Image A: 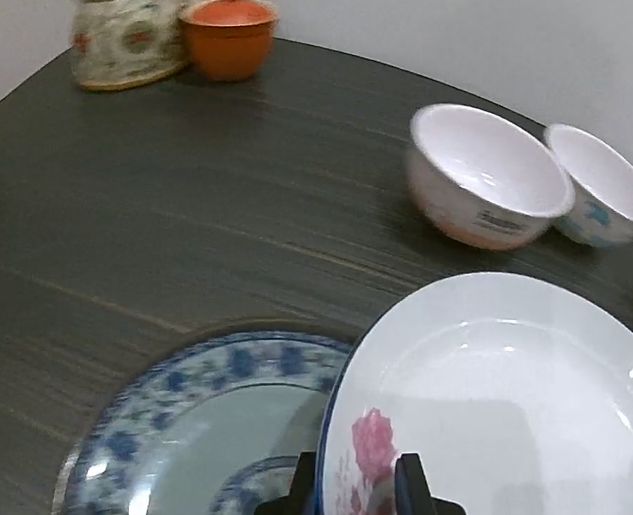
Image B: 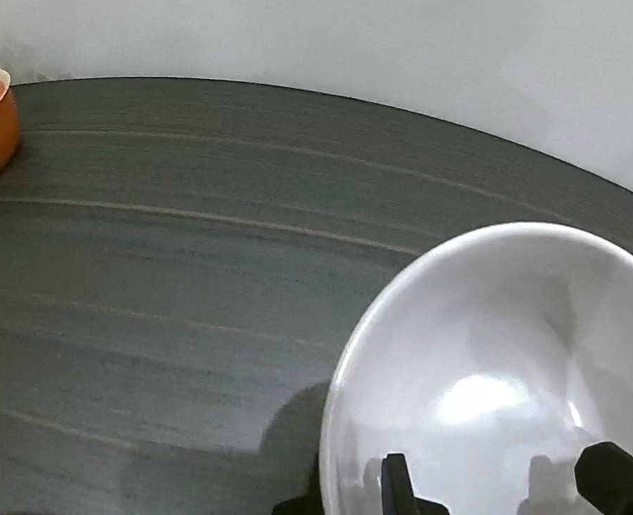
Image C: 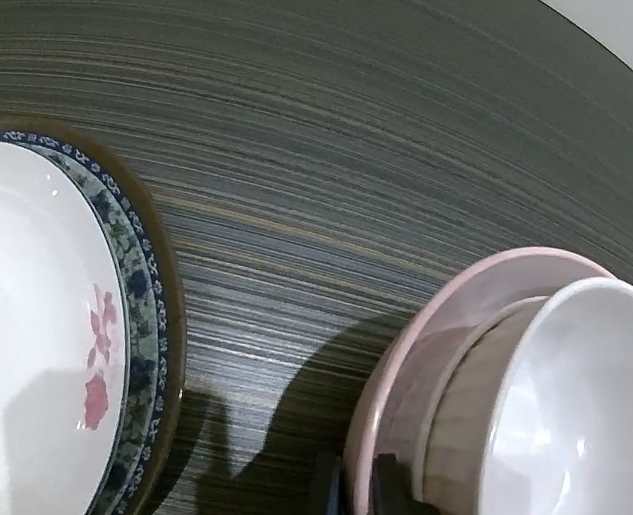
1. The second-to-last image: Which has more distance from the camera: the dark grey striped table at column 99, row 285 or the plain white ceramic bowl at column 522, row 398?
The dark grey striped table.
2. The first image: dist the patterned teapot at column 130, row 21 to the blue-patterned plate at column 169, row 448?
31.6 cm.
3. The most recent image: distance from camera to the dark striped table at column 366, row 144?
21.6 cm.
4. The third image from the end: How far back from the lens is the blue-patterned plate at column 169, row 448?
15.1 cm.
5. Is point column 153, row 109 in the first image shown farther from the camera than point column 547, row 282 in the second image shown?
Yes.
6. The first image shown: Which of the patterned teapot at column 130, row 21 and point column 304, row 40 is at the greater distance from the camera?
Point column 304, row 40.
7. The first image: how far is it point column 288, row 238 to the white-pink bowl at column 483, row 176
12.9 cm.
